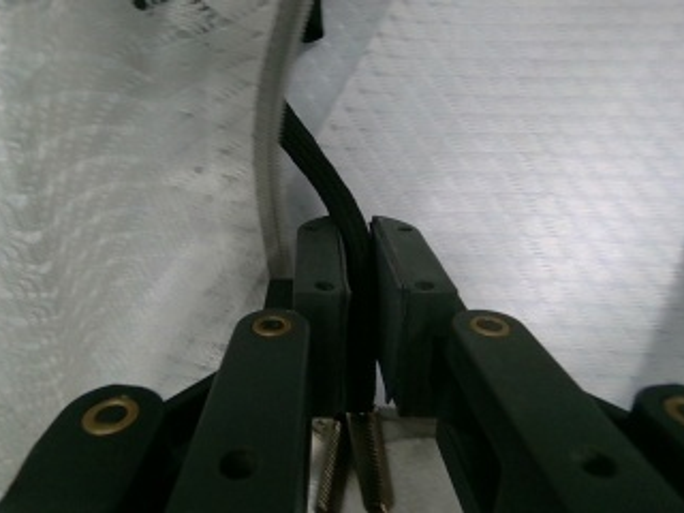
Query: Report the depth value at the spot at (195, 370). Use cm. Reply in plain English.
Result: The z-distance from the camera to the spot at (195, 370) is 11.0 centimetres.
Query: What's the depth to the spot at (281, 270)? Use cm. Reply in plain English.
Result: From where the picture was taken, the spot at (281, 270) is about 11.1 centimetres away.
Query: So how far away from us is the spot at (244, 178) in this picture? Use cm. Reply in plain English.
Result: The depth of the spot at (244, 178) is 11.6 centimetres.
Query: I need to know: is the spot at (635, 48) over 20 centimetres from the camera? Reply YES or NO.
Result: NO
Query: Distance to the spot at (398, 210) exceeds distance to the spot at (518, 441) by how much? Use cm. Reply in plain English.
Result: Along the depth axis, the spot at (398, 210) lies beyond the spot at (518, 441) by 7.1 centimetres.
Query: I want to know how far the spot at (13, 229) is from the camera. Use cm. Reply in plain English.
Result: Looking through the camera, the spot at (13, 229) is about 12.3 centimetres away.
